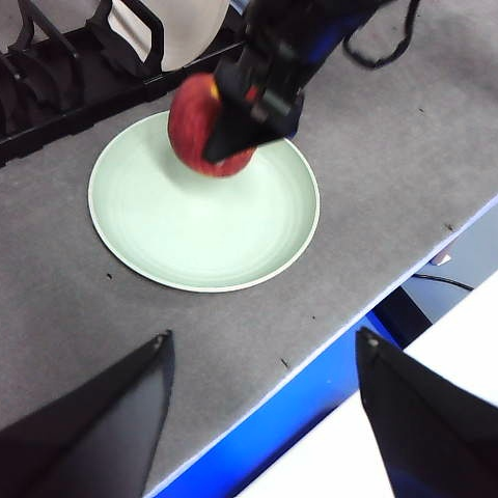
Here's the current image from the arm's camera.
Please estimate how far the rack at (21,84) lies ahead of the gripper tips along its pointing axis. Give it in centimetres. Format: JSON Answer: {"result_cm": 30.3}
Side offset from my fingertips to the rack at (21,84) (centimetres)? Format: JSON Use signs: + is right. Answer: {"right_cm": -20.4}
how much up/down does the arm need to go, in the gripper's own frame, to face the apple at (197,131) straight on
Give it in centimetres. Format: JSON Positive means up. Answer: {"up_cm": 3.0}
